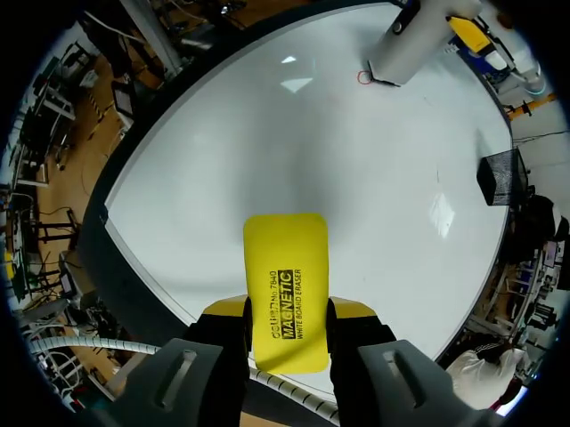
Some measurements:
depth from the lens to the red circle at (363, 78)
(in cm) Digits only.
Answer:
18.5
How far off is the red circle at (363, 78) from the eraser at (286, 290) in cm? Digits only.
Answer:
26.1
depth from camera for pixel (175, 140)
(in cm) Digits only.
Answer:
17.2
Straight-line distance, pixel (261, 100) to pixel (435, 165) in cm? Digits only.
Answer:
23.8
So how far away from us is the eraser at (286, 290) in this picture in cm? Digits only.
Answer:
9.3
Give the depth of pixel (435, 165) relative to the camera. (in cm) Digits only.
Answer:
19.1
